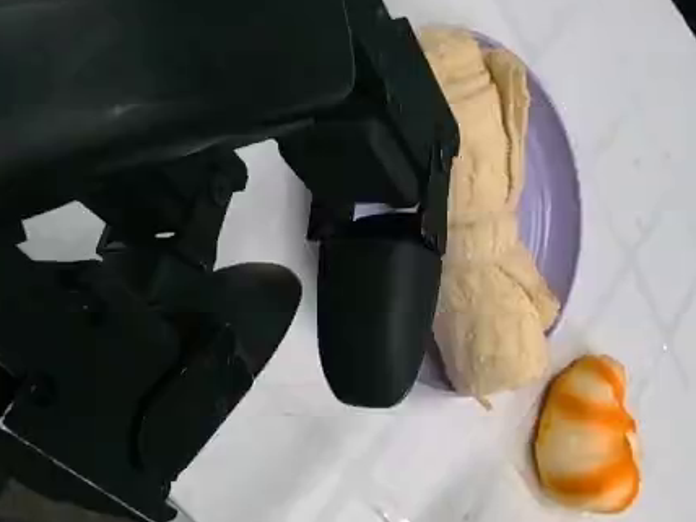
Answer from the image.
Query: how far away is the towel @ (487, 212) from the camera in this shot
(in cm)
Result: 31 cm
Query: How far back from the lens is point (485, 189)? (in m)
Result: 0.30 m
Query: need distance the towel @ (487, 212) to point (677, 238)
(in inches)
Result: 12 in
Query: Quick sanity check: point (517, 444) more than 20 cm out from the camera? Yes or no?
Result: yes
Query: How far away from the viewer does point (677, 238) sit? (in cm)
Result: 53 cm
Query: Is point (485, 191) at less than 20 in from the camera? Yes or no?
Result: yes
